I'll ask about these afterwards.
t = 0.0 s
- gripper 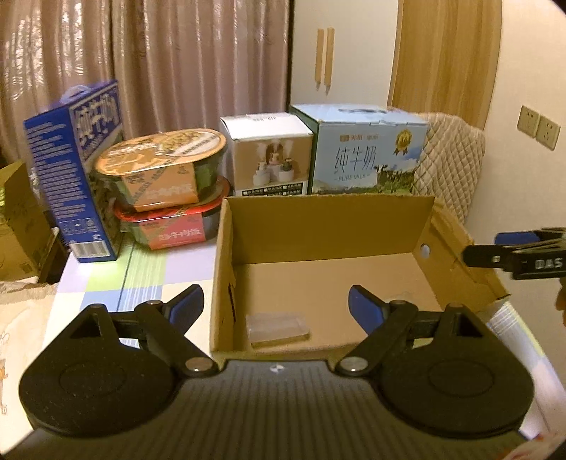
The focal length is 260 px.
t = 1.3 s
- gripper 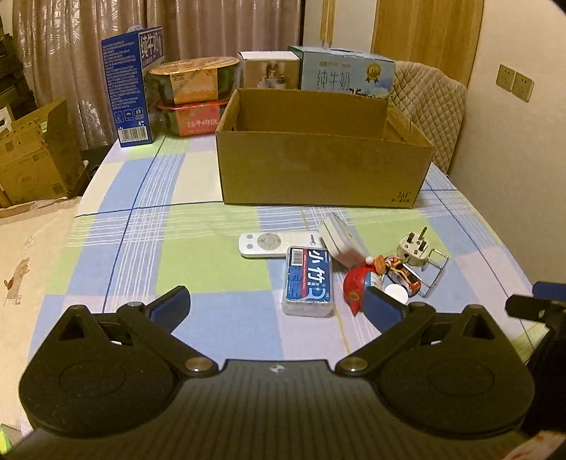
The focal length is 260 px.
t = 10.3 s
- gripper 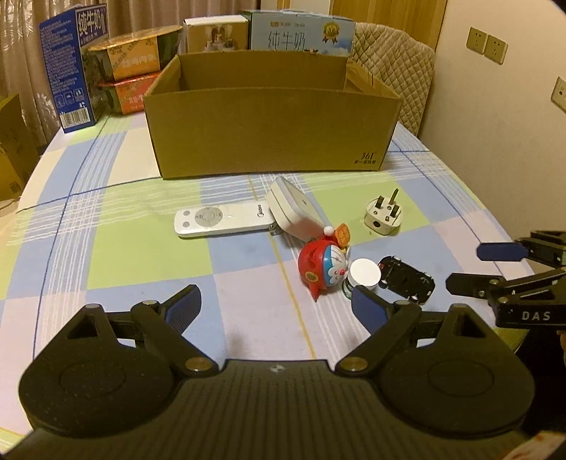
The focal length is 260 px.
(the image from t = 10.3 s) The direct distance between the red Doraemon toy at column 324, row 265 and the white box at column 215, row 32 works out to 50.5 cm.
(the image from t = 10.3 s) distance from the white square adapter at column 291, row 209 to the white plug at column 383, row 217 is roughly 12.6 cm
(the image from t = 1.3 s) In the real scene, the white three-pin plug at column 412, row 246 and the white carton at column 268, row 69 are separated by 47.4 cm, point to point.
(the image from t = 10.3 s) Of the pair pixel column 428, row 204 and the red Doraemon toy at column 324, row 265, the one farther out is pixel column 428, row 204.
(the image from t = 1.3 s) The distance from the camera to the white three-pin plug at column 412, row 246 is 34.4 cm.
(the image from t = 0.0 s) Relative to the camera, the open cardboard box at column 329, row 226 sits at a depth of 38.7 cm.
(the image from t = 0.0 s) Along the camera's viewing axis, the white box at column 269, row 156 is 40.2 cm out.
